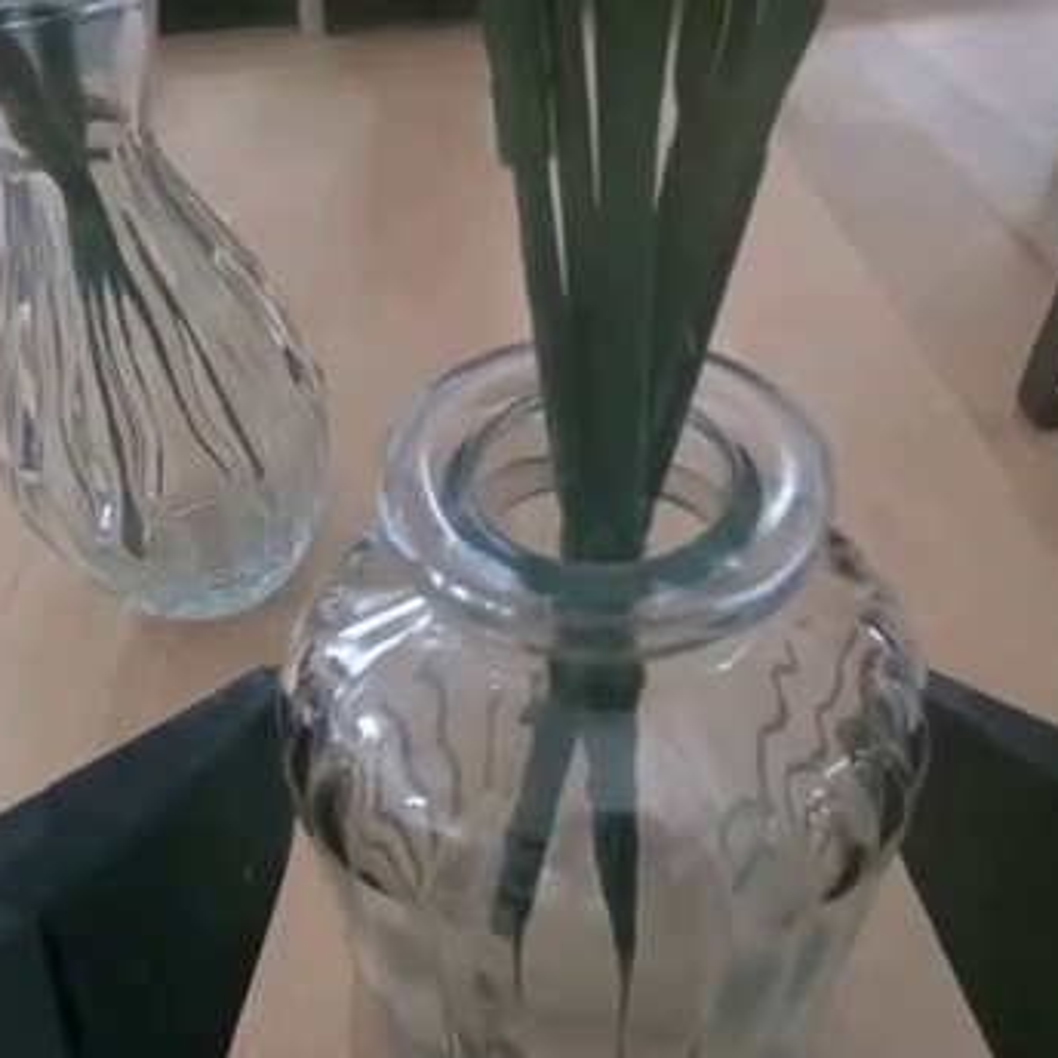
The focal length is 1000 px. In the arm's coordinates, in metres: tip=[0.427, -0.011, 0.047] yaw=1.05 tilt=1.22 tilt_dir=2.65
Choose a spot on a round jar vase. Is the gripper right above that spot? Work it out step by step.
Round jar vase: at (598, 767)
Where the gripper would land: (605, 719)
Offset right in the image: about -0.002 m
Offset up in the image: about -0.019 m
Image right, in the arm's axes = (cos(yaw), sin(yaw)) = (cos(1.05), sin(1.05)) = (0.498, 0.867)
Image up, in the arm's axes = (-sin(yaw), cos(yaw)) = (-0.867, 0.498)
Move = offset right * image right + offset up * image up = -0.002 * (0.498, 0.867) + (-0.019) * (-0.867, 0.498) = (0.015, -0.011) m
Target = tip + move = (0.427, -0.011) + (0.015, -0.011) = (0.442, -0.022) m
Length of the move = sqrt(0.015^2 + (-0.011)^2) = 0.019 m
Lined up (within 0.02 m)? 0.019 < 0.02, so yes
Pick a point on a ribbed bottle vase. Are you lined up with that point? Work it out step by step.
Ribbed bottle vase: at (130, 339)
Where the gripper would land: (605, 719)
Offset right in the image: about -0.073 m
Offset up in the image: about 0.077 m
Image right, in the arm's axes = (cos(yaw), sin(yaw)) = (cos(1.05), sin(1.05)) = (0.498, 0.867)
Image up, in the arm's axes = (-sin(yaw), cos(yaw)) = (-0.867, 0.498)
Move = offset right * image right + offset up * image up = -0.073 * (0.498, 0.867) + 0.077 * (-0.867, 0.498) = (-0.103, -0.025) m
Target = tip + move = (0.427, -0.011) + (-0.103, -0.025) = (0.324, -0.036) m
Length of the move = sqrt((-0.103)^2 + (-0.025)^2) = 0.106 m
Lined up (within 0.02 m)? 0.106 >= 0.02, so no
